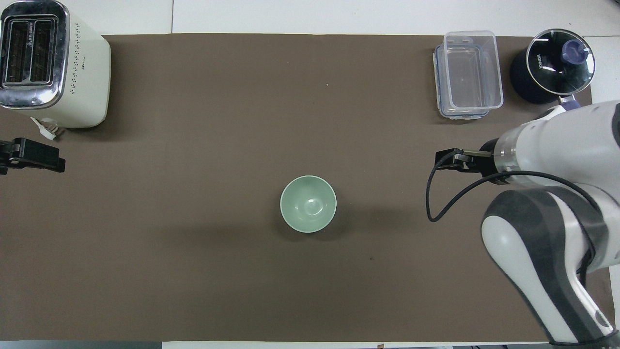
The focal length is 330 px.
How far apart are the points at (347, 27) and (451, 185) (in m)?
0.508
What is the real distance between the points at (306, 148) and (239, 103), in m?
0.217
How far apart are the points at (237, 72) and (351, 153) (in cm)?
37.4
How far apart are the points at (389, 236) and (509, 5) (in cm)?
71.7
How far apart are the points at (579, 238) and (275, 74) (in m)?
0.744
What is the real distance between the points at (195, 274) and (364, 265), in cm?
42.3
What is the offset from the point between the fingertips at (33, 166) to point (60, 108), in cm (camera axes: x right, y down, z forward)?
-12.0, -13.3, 21.7
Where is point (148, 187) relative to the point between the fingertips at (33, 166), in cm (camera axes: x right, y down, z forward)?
1.7, 4.4, 33.5
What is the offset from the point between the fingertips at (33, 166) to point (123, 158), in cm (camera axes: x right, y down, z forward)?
-5.5, -3.1, 34.5
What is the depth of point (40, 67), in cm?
73.6
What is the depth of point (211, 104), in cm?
88.2
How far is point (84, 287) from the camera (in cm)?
81.9
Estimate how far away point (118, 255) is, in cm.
83.9
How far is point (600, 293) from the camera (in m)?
0.816
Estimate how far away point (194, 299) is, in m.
0.819
